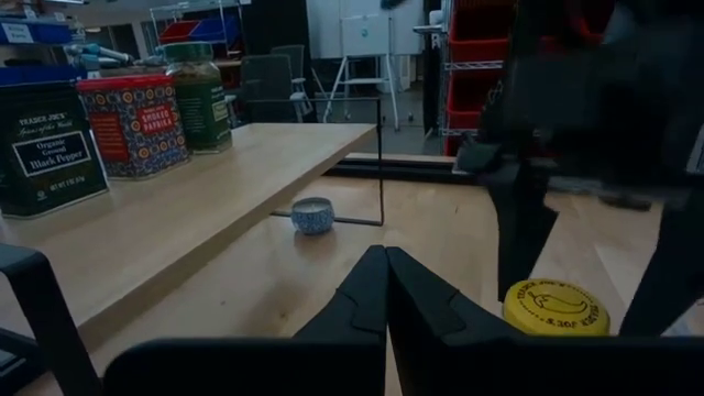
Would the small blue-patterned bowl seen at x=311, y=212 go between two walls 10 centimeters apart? Yep
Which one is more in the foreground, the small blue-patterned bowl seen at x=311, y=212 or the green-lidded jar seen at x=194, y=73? The green-lidded jar
